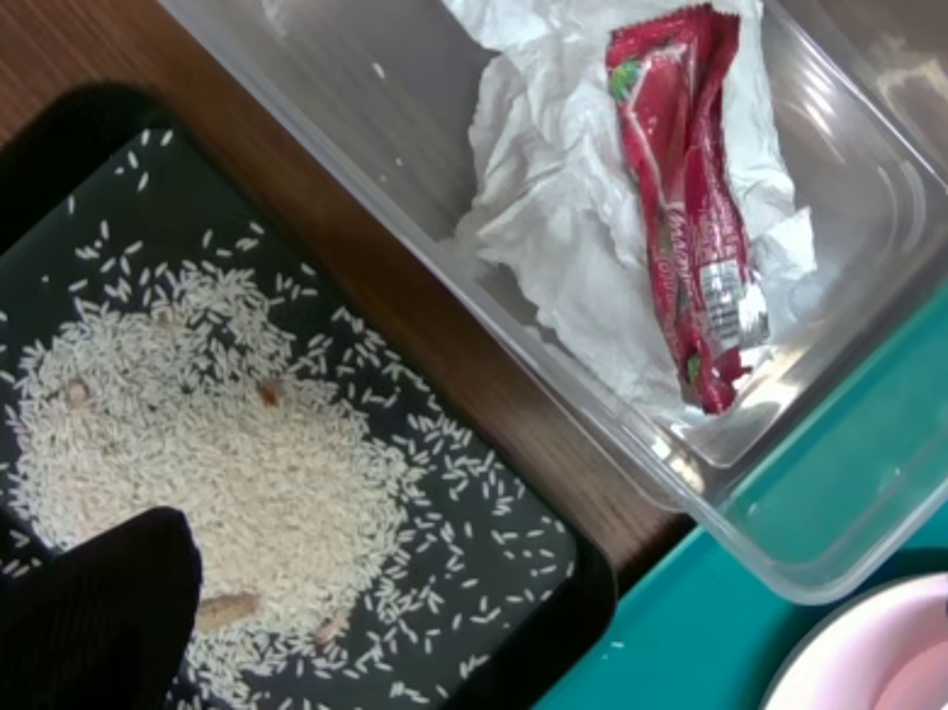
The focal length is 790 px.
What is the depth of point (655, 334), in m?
0.28
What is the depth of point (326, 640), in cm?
31.3
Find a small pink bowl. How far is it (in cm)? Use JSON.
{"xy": [876, 662], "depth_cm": 33.3}
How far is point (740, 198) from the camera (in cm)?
29.4
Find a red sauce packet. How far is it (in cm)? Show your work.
Location: (669, 54)
Opposite edges: (669, 16), (706, 413)
Apparent span = sqrt((706 - 669)**2 + (413 - 16)**2) = 399 px
True span ~ 13.6 cm
Distance = focal length * true span / apparent span = 790 * 13.6 / 399 = 26.9 cm
